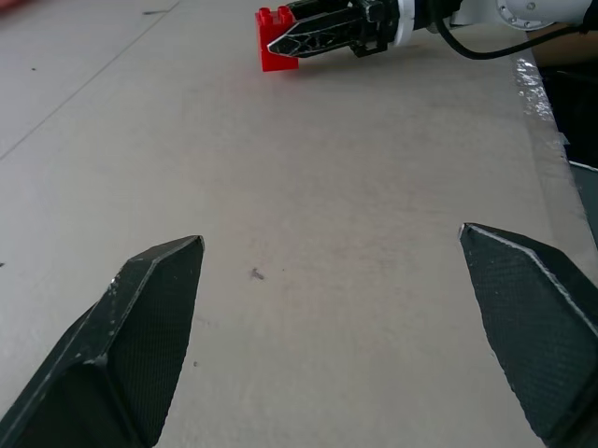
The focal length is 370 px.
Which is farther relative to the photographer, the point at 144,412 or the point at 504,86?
the point at 504,86

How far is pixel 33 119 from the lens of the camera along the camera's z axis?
288 mm

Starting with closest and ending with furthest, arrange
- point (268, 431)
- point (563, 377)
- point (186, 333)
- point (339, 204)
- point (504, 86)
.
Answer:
point (563, 377) → point (186, 333) → point (268, 431) → point (339, 204) → point (504, 86)

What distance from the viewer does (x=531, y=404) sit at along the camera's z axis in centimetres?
7.1

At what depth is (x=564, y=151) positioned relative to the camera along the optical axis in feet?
0.808

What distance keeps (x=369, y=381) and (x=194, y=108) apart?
236 mm

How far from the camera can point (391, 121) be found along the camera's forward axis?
27.4 cm

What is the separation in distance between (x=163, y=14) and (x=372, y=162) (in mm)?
333

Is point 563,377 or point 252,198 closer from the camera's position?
point 563,377

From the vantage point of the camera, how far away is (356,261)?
195mm

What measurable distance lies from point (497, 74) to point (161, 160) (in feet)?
0.935

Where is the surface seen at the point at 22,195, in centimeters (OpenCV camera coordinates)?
(-17.6, -1.9, 23.3)

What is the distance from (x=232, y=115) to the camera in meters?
0.283

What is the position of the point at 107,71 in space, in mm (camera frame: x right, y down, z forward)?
(-175, -142, 335)

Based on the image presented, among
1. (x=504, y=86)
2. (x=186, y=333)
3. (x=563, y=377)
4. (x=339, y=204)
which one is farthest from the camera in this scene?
(x=504, y=86)

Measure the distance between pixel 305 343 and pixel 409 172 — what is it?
133 millimetres

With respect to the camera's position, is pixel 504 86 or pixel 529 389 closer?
pixel 529 389

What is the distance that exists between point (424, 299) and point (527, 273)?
112 millimetres

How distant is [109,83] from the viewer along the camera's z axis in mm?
320

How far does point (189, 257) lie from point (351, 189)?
6.03 inches

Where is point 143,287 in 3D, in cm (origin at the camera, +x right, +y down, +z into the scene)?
(-2.9, 1.1, 6.8)

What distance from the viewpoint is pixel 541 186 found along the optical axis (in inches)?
8.93

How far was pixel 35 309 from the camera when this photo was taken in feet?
0.596
